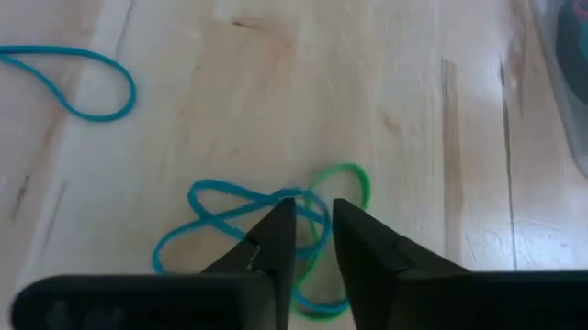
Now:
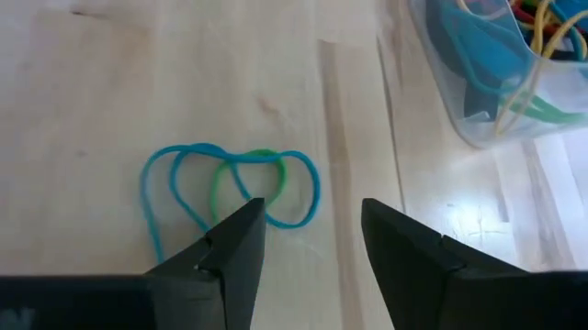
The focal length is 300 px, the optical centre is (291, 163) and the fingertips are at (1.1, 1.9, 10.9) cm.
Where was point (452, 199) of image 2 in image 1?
[568, 237]
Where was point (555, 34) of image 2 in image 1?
out of view
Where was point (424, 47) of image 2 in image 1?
[548, 69]
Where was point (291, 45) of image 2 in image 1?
[415, 62]
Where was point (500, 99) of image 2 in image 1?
out of view
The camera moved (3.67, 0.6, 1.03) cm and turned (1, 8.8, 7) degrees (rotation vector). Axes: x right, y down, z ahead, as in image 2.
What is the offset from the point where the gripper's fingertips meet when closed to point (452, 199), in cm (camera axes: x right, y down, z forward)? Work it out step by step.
Same point in image 1: (568, 237)
Lens distortion: small
With the camera's turn undone = (568, 237) rotated by (-1, -8.8, -7) degrees = (500, 206)
Parallax in x = 500 - 452 = 48 px
Pixels from centre = 500 - 291 = 209 px
Depth = (focal length * move right - pixels from centre * move ahead) / parallax = (300 * 3.67 - 209 * 1.03) / 48 = (1101 - 215.27) / 48 = 885.73 / 48 = 18.5 cm
Right of the camera = (x - centre x) * depth / focal length = (452 - 291) * 18.5 / 300 = 9.9 cm
Down from the camera = (y - centre y) * depth / focal length = (199 - 163) * 18.5 / 300 = 2.2 cm
Offset = (right, down, depth) - fingertips = (9.9, 2.2, 18.5) - (1.1, 1.9, 10.9) = (8.8, 0.3, 7.6) cm
Between the fingers? no
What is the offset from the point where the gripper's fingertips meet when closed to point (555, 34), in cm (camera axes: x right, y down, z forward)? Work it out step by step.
Same point in image 1: out of view, so can't triangulate
Depth by eye: about 17.1 cm
Right of the camera: about 15.2 cm
Down from the camera: about -7.5 cm
Offset = (right, down, depth) - fingertips = (15.2, -7.5, 17.1) - (1.1, 1.9, 10.9) = (14.1, -9.4, 6.2) cm
Between the fingers? no
